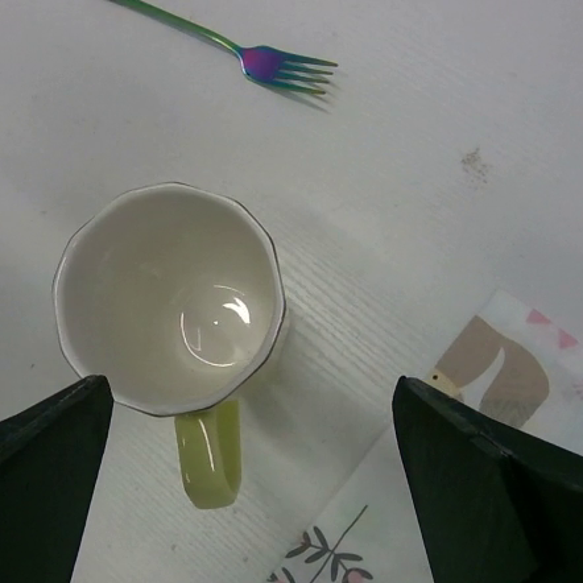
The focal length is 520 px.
Report fingertip-to-mug seen at (145,293) range.
It measures 3.8 inches.
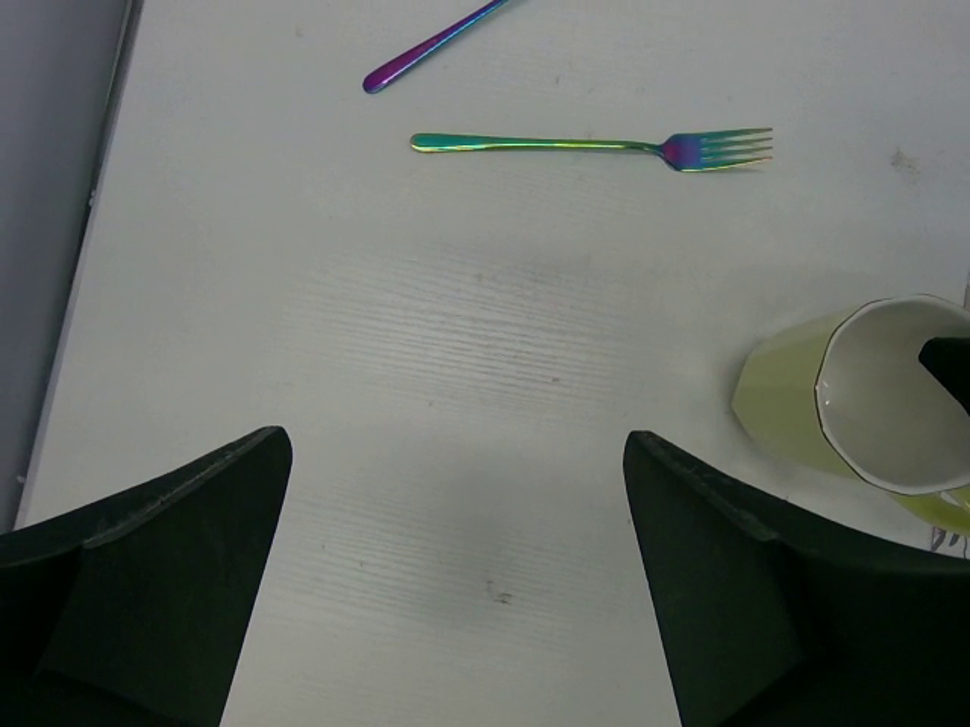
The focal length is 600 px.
Report fingertip-to-yellow-green cup seen at (837,394) range.
It measures 10.4 inches.
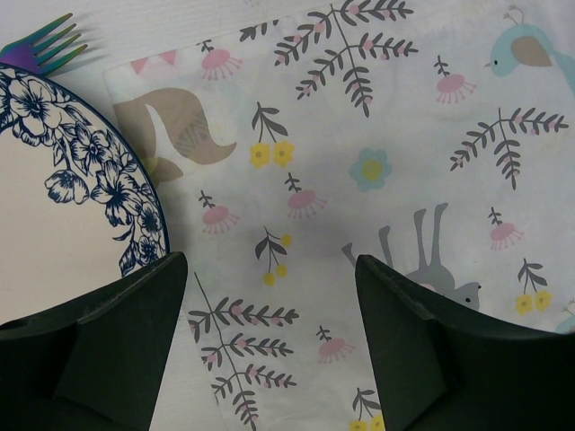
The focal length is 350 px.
Report fingertip-to-fork seen at (27,53) range.
It measures 7.6 inches.
